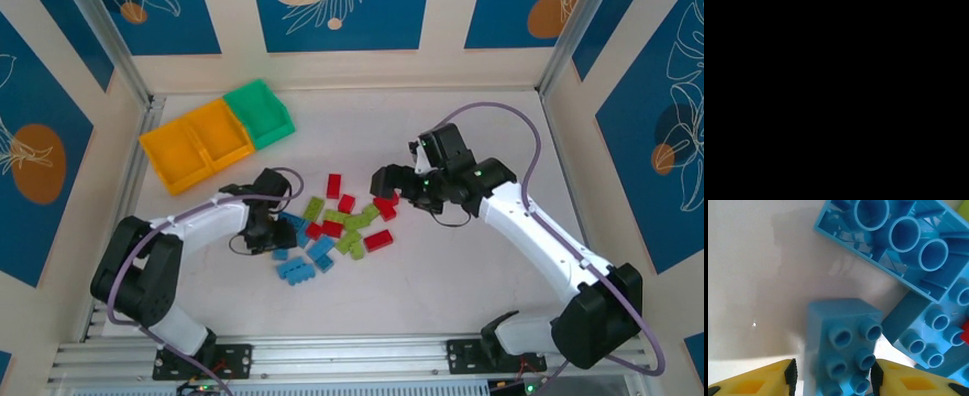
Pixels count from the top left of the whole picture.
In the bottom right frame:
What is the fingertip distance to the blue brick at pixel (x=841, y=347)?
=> 3.0 cm
